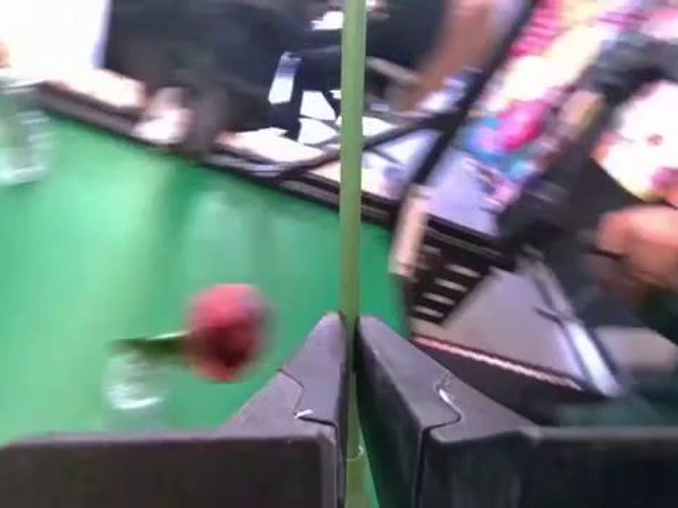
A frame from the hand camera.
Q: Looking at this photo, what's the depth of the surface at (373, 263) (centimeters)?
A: 74.9
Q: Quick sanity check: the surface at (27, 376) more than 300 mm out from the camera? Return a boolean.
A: True
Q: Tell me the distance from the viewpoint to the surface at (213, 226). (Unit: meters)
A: 0.649
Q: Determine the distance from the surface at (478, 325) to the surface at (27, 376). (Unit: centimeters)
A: 205.5
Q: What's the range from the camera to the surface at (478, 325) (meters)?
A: 2.211
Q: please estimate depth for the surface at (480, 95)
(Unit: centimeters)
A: 67.4
